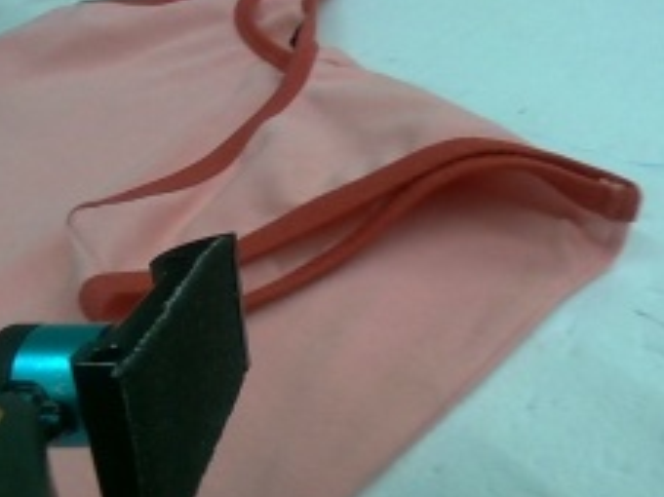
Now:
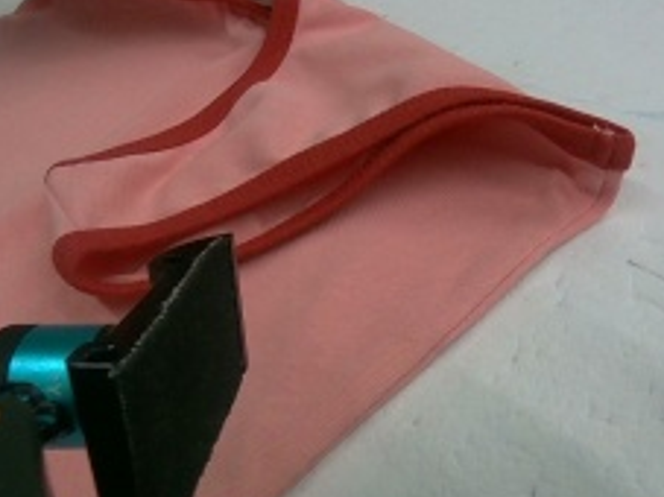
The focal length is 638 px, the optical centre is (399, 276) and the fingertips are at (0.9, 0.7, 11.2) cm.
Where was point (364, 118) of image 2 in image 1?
[379, 165]
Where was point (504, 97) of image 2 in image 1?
[515, 150]
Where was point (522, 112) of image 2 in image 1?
[532, 164]
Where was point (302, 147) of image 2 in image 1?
[320, 192]
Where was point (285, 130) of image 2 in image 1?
[300, 173]
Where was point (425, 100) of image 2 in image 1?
[440, 150]
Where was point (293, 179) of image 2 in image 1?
[311, 223]
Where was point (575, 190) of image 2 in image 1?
[583, 241]
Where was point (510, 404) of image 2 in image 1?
[528, 453]
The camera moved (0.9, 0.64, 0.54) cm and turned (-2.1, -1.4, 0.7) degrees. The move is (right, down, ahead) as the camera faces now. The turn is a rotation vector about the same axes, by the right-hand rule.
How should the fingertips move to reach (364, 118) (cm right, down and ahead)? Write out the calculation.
In image 1: (379, 165)
Lens distortion: small
Corrected for the turn = (379, 165) rotated by (2.1, 1.4, -0.7) degrees = (393, 141)
Shift in x = 393 - 364 = 29 px
Pixels from centre = 393 - 399 = -6 px
Depth = (focal length * move right - pixels from centre * move ahead) / shift = (638 * 0.9 - (-6) * 0.54) / 29 = (574.2 - (-3.24)) / 29 = 577.44 / 29 = 19.9 cm
Right of the camera = (x - centre x) * depth / focal length = (364 - 399) * 19.9 / 638 = -1.1 cm
Down from the camera = (y - centre y) * depth / focal length = (118 - 276) * 19.9 / 638 = -4.9 cm
From the fingertips = (right, down, depth) - fingertips = (-1.1, -4.9, 19.9) - (0.9, 0.7, 11.2) = (-2.0, -5.6, 8.7) cm
Between the fingers? no
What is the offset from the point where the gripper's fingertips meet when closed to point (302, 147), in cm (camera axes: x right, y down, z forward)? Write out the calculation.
In image 1: (320, 192)
Lens distortion: small
Corrected for the turn = (320, 192) rotated by (2.1, 1.4, -0.7) degrees = (334, 169)
Shift in x = 334 - 302 = 32 px
Pixels from centre = 334 - 399 = -65 px
Depth = (focal length * move right - pixels from centre * move ahead) / shift = (638 * 0.9 - (-65) * 0.54) / 32 = (574.2 - (-35.1)) / 32 = 609.3 / 32 = 19.0 cm
Right of the camera = (x - centre x) * depth / focal length = (302 - 399) * 19.0 / 638 = -2.9 cm
Down from the camera = (y - centre y) * depth / focal length = (147 - 276) * 19.0 / 638 = -3.8 cm
From the fingertips = (right, down, depth) - fingertips = (-2.9, -3.8, 19.0) - (0.9, 0.7, 11.2) = (-3.8, -4.5, 7.8) cm
Between the fingers? no
